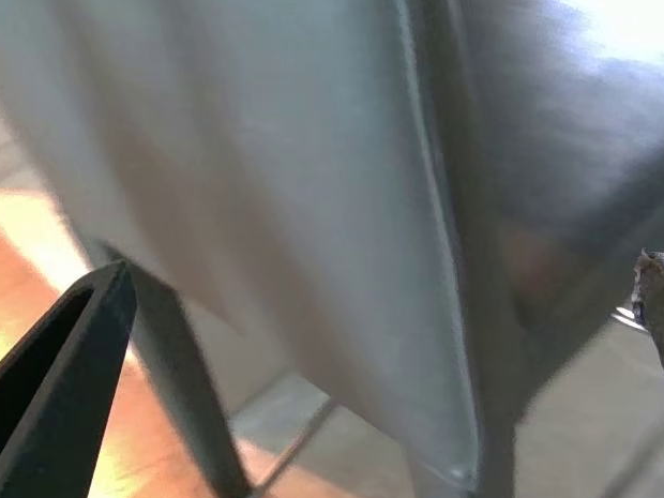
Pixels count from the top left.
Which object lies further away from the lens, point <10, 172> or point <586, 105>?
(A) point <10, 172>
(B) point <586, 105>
(A)
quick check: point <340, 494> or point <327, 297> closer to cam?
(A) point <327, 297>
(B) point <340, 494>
(A)
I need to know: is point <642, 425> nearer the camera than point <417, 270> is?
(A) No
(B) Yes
(A)
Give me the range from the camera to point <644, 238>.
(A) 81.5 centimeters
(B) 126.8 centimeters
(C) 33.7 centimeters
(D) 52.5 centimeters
(C)
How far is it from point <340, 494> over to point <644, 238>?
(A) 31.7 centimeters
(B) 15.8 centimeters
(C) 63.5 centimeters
(C)
